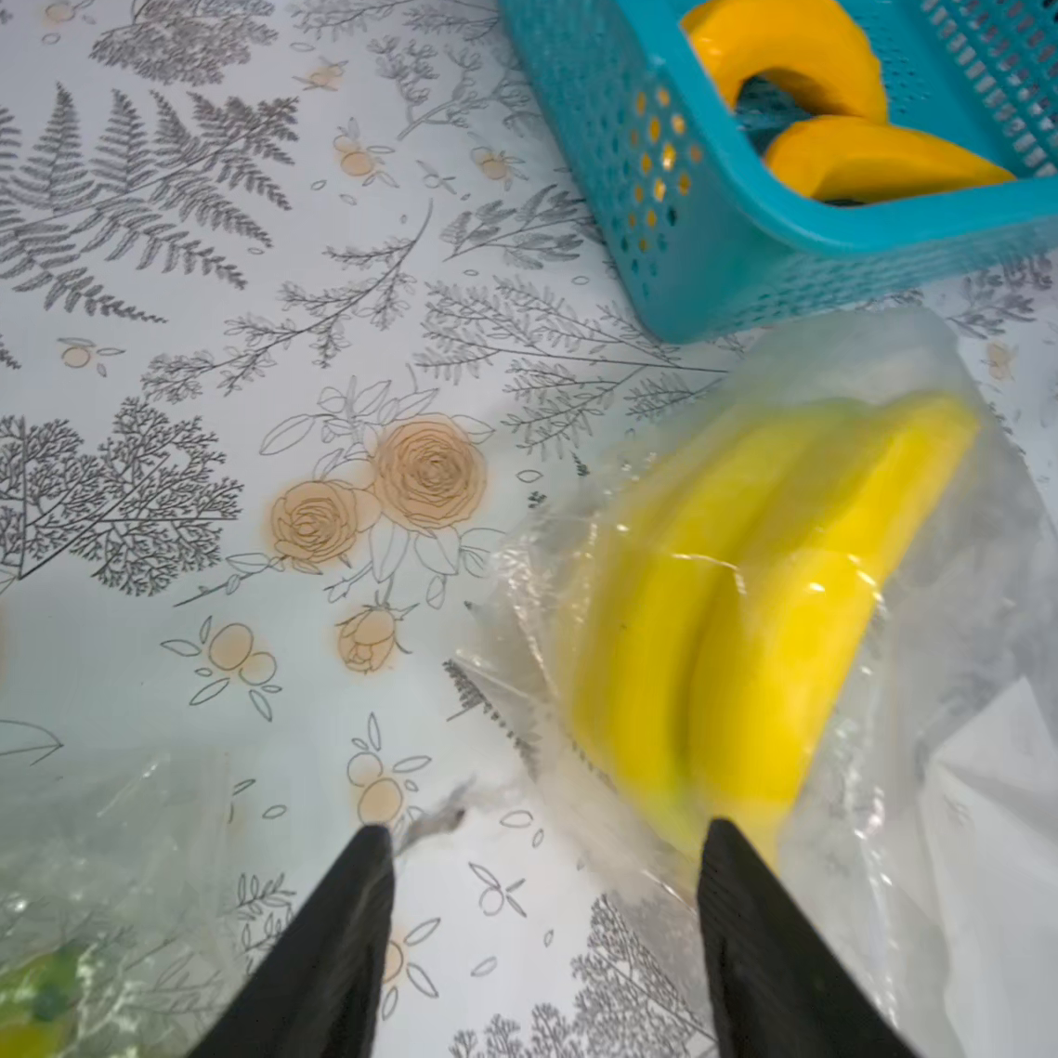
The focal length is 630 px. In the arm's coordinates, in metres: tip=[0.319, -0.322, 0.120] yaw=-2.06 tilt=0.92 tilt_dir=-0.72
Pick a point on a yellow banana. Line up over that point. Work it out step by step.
Yellow banana: pixel (834, 158)
Where the gripper would land: (443, 825)
Offset right in the image ≈ 0.152 m
Offset up in the image ≈ 0.248 m
Image right, in the arm's axes = (cos(yaw), sin(yaw)) = (cos(-2.06), sin(-2.06)) = (-0.470, -0.883)
Image up, in the arm's axes = (-sin(yaw), cos(yaw)) = (0.883, -0.470)
Move = offset right × image right + offset up × image up = 0.152 × (-0.470, -0.883) + 0.248 × (0.883, -0.470) = (0.148, -0.251) m
New position = tip + move = (0.319, -0.322) + (0.148, -0.251) = (0.467, -0.573) m
Distance to move = √(0.148² + (-0.251)²) = 0.291 m
Lined up already (within 0.02 m)? 0.291 ≥ 0.02, so no
